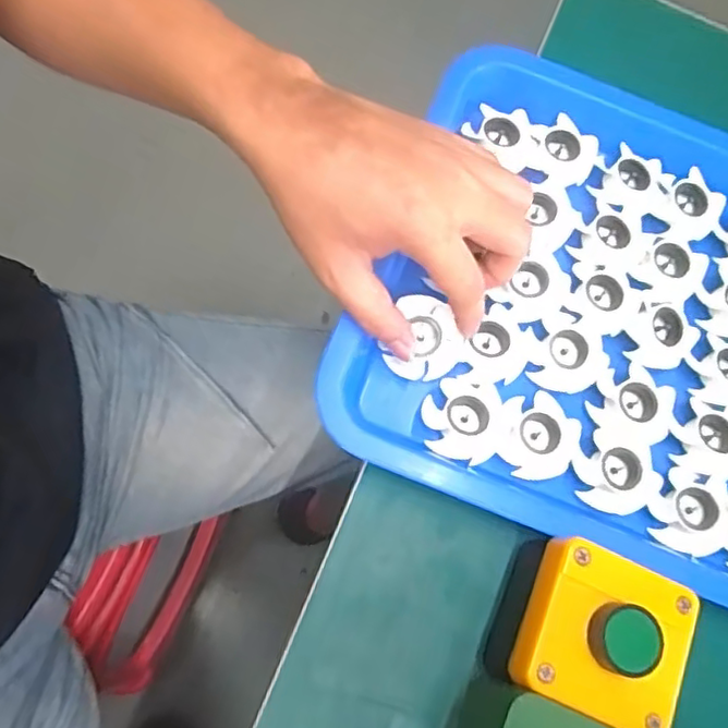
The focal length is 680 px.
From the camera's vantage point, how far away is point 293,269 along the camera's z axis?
0.674 metres

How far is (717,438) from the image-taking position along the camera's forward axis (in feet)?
1.202

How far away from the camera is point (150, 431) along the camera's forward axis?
50.8cm

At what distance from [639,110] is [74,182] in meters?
0.491

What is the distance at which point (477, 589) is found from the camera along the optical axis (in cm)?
34.5

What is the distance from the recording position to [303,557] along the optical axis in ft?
3.732

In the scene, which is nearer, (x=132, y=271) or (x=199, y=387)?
(x=199, y=387)

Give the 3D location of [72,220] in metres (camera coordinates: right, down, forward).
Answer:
(-0.279, -0.137, 0.650)

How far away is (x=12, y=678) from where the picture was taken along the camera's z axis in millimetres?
439

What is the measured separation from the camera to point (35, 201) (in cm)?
63.7

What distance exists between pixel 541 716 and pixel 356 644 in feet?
0.298

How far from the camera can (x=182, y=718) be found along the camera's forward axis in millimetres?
974

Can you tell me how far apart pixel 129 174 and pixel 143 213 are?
3.7 centimetres

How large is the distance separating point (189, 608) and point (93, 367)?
71.4cm

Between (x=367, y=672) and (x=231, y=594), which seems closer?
(x=367, y=672)

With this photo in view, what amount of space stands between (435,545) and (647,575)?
102 millimetres

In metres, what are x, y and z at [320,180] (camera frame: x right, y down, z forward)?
(-0.019, -0.080, 0.295)

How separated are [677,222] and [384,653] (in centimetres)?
29.7

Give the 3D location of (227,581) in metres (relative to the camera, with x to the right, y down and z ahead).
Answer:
(-0.224, 0.357, 1.112)

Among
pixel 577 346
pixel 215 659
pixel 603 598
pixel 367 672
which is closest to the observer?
pixel 603 598

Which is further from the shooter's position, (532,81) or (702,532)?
(532,81)

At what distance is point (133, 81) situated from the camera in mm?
334

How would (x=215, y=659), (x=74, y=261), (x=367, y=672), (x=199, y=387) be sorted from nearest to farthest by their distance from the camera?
(x=367, y=672) → (x=199, y=387) → (x=74, y=261) → (x=215, y=659)
